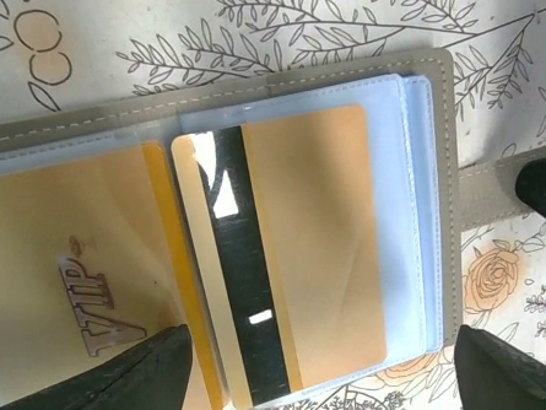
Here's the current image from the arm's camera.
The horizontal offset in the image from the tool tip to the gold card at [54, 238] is 2.5 inches to the left.
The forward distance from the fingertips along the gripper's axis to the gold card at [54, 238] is 0.2 inches.
